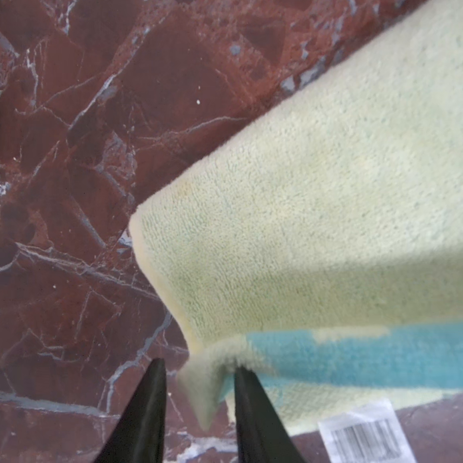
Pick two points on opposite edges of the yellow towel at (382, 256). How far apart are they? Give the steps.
Physical size ≈ 12.9 cm
Edge pixels: (349, 58), (407, 406)
Size in the image = √((407 − 349)² + (406 − 58)²) = 353 px
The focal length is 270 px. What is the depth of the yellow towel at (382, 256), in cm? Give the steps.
Depth = focal length × physical size ÷ size in the image = 270 × 12.9 ÷ 353 = 9.9 cm
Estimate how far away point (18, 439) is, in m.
0.198
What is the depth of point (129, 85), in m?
0.147
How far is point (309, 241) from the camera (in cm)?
11.5
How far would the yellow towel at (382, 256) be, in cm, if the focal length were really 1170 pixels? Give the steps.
Depth = focal length × physical size ÷ size in the image = 1170 × 12.9 ÷ 353 = 42.8 cm
